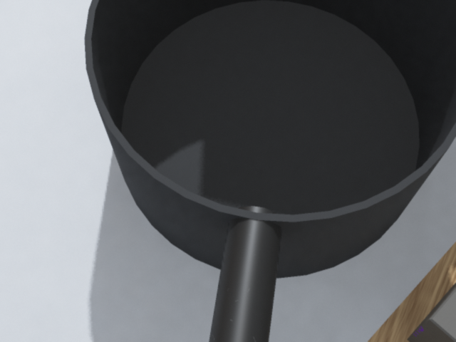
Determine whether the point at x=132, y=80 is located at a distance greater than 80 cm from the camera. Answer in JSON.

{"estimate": false}

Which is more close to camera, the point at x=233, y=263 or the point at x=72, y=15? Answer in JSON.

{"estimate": "point at x=233, y=263"}

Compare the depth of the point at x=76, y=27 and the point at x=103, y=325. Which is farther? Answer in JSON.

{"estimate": "point at x=76, y=27"}

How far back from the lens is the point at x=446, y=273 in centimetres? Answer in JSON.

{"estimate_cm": 40.9}

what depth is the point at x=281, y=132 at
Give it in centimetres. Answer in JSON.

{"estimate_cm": 43.3}

